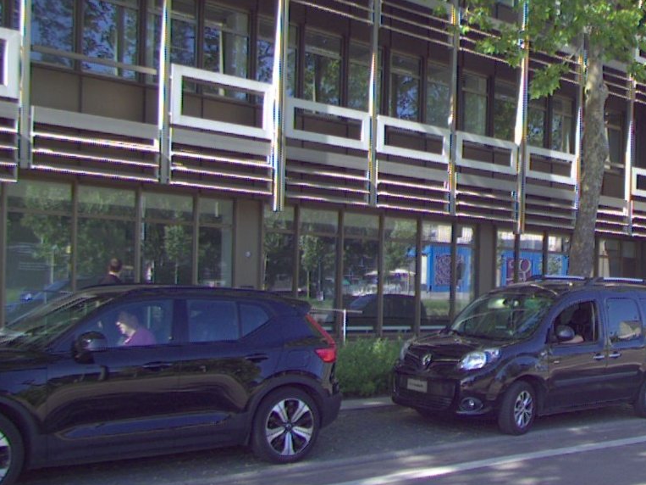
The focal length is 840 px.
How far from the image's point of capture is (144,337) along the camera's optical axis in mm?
7582

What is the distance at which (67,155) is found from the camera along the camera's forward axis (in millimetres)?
16646

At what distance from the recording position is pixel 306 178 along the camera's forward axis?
18.5 metres

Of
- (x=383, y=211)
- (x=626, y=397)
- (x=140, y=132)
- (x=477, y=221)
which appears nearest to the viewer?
(x=626, y=397)

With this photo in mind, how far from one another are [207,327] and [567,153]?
16976mm

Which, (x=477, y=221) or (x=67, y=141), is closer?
(x=67, y=141)

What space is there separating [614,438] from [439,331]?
8.44 feet

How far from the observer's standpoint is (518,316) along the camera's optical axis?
38.0 ft

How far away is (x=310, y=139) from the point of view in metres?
19.7

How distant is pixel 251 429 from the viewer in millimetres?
7725

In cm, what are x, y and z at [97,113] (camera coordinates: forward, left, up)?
(1707, 427, 238)

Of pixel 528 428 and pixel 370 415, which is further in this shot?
pixel 370 415

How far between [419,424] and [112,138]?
352 inches

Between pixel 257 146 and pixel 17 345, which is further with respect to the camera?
pixel 257 146

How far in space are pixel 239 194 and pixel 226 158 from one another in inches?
60.8

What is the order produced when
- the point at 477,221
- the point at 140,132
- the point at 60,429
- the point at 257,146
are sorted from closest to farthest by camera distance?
the point at 60,429, the point at 140,132, the point at 257,146, the point at 477,221

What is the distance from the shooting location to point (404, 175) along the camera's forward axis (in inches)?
837

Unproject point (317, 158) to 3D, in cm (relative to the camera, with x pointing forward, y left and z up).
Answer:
(1857, 7, 176)

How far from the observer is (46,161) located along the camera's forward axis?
1555 cm

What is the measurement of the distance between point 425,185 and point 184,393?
13512 mm

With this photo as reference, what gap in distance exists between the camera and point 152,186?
17753mm

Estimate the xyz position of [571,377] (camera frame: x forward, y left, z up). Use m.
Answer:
(9.90, -3.02, -1.58)

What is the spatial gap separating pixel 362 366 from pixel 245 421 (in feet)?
14.9
